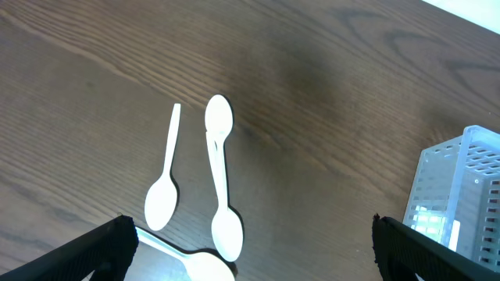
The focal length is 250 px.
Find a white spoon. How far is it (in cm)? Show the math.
Position in the image: (226, 222)
Edge pixels: (218, 95), (229, 261)
Apparent size = sqrt((229 - 218)^2 + (261 - 95)^2) = 166 px
Actual size ≈ 21.9 cm
Depth = focal length * actual size / apparent size = 250 * 21.9 / 166 = 33.0 cm
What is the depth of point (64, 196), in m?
0.32
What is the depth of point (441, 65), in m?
0.41
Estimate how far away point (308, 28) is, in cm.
40.7
